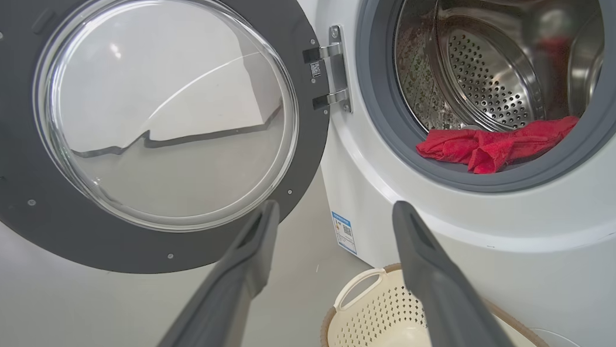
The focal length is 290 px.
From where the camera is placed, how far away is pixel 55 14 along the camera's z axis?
29.6 centimetres

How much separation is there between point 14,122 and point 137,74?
0.132 m

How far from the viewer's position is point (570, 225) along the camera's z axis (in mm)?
290

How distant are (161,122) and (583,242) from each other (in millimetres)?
505

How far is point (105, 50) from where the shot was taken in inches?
12.67

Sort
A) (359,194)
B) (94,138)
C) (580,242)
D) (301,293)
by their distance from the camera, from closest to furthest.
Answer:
(580,242), (94,138), (359,194), (301,293)

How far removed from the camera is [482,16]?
568 mm

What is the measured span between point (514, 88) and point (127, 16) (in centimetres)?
69.7

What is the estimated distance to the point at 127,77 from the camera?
1.112 feet

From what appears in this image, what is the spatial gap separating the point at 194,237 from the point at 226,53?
0.264m

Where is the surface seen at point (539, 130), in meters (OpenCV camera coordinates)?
(0.313, -0.058, 0.359)

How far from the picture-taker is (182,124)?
38.3 centimetres

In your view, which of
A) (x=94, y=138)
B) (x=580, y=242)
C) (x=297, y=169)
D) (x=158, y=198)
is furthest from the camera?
(x=297, y=169)

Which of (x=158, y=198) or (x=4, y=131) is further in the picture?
(x=158, y=198)

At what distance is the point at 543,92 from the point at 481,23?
19.5 cm

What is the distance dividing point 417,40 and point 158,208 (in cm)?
59.9

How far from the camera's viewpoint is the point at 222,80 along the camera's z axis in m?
0.387

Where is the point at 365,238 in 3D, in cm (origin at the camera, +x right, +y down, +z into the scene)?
(12.5, 14.3, 62.2)

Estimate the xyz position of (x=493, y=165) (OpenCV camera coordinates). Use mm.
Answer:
(243, -11, 356)

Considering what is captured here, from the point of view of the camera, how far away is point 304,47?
1.394 ft

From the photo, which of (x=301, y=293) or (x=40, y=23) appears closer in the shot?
(x=40, y=23)

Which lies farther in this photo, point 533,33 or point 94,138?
point 533,33

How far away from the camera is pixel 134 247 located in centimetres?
39.3
